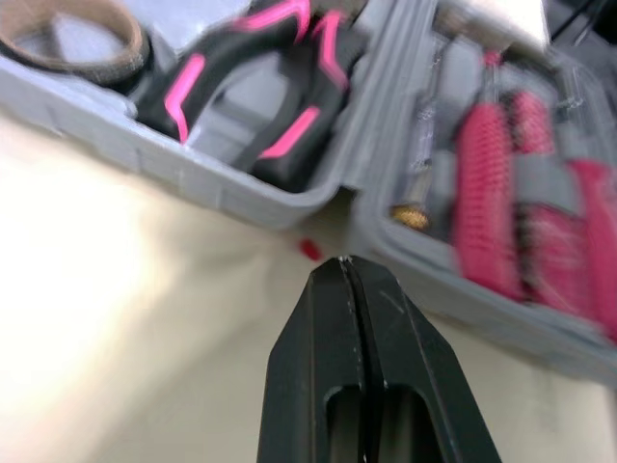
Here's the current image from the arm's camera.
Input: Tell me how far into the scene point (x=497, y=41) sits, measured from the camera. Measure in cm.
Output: ~21.7 cm
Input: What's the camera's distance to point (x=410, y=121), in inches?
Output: ~5.5 in
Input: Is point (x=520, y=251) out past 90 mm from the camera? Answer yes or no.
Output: yes
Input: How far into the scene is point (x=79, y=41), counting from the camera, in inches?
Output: ~4.3 in
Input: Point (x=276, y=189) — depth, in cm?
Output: ~10.4 cm
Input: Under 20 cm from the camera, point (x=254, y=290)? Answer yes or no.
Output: yes
